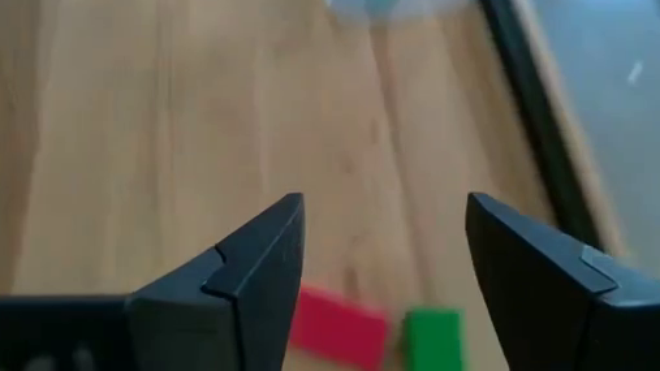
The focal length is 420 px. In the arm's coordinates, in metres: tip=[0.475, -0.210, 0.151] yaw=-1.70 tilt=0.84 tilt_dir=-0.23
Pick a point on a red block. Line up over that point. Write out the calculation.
Red block: pixel (336, 323)
Going straight down, the gripper lands at: (337, 290)
Error right in the picture: about -0.002 m
Error up in the picture: about -0.018 m
Picture right, in the arm's axes = (cos(yaw), sin(yaw)) = (cos(-1.70), sin(-1.70)) = (-0.129, -0.992)
Picture up, in the arm's axes = (-sin(yaw), cos(yaw)) = (0.992, -0.129)
Move = error right * picture right + error up * picture up = -0.002 * (-0.129, -0.992) + (-0.018) * (0.992, -0.129) = (-0.018, 0.004) m
New position = tip + move = (0.475, -0.210) + (-0.018, 0.004) = (0.457, -0.206) m
Length of the move = sqrt((-0.018)^2 + 0.004^2) = 0.018 m
Lined up before the move (within 0.02 m)? 0.018 < 0.02, so yes
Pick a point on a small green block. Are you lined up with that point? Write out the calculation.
Small green block: pixel (432, 333)
Going straight down, the gripper lands at: (337, 290)
Error right in the picture: about 0.049 m
Error up in the picture: about -0.024 m
Picture right, in the arm's axes = (cos(yaw), sin(yaw)) = (cos(-1.70), sin(-1.70)) = (-0.129, -0.992)
Picture up, in the arm's axes = (-sin(yaw), cos(yaw)) = (0.992, -0.129)
Move = error right * picture right + error up * picture up = 0.049 * (-0.129, -0.992) + (-0.024) * (0.992, -0.129) = (-0.030, -0.046) m
New position = tip + move = (0.475, -0.210) + (-0.030, -0.046) = (0.445, -0.256) m
Length of the move = sqrt((-0.030)^2 + (-0.046)^2) = 0.055 m
Lined up (within 0.02 m)? 0.055 >= 0.02, so no
